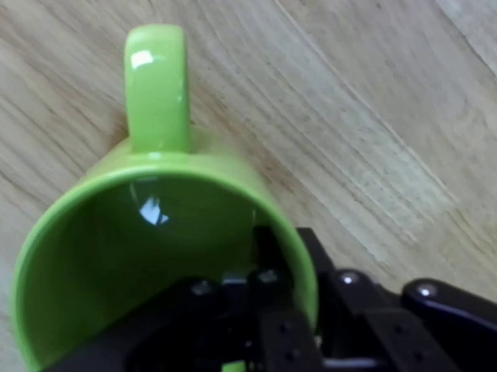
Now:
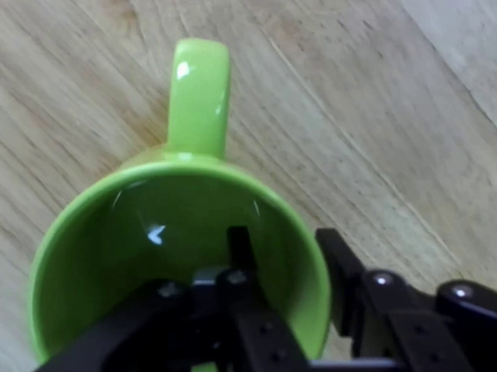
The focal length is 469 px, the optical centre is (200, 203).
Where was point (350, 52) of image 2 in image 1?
[349, 4]
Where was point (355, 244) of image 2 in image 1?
[360, 190]
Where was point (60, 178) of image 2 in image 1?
[79, 141]
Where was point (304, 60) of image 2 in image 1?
[305, 14]
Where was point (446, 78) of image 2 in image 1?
[441, 25]
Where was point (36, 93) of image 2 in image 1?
[51, 61]
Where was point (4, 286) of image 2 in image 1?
hidden
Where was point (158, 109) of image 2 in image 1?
hidden
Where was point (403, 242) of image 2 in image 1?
[406, 185]
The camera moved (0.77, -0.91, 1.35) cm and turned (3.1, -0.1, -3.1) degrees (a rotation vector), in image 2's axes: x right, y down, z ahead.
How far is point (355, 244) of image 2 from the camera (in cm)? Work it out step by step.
Match in image 1: (360, 190)
Lens distortion: small
Without the rotation = (360, 190) rotated by (-3.1, 0.1, 3.1) degrees = (361, 224)
Parallax in y = 224 − 244 = -20 px
Pixels from centre = 224 − 203 = 21 px
Depth = (focal length × move down − pixels from centre × move ahead) ÷ parallax = (469 × (-0.91) − 21 × 1.35) ÷ (-20) = (-426.79 − 28.35) ÷ (-20) = -455.14 ÷ (-20) = 22.8 cm
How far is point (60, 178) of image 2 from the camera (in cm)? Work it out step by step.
Match in image 1: (79, 141)
Lens distortion: small
Without the rotation = (79, 141) rotated by (-3.1, 0.1, 3.1) degrees = (83, 160)
Parallax in x = 83 − 60 = 23 px
Pixels from centre = 83 − 200 = -117 px
Depth = (focal length × move right − pixels from centre × move ahead) ÷ parallax = (469 × 0.77 − (-117) × 1.35) ÷ 23 = (361.13 − (-157.95)) ÷ 23 = 519.08 ÷ 23 = 22.6 cm
